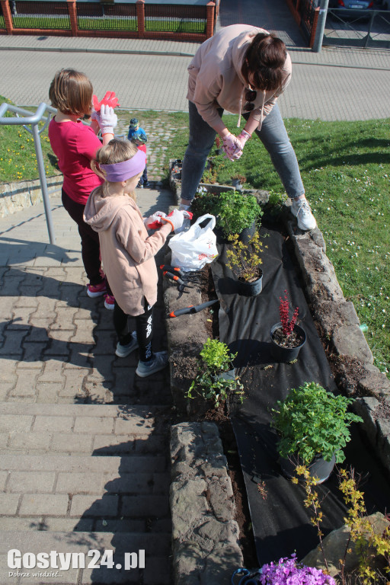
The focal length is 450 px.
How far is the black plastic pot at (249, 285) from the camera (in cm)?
408.2
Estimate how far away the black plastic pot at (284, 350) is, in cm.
344.5
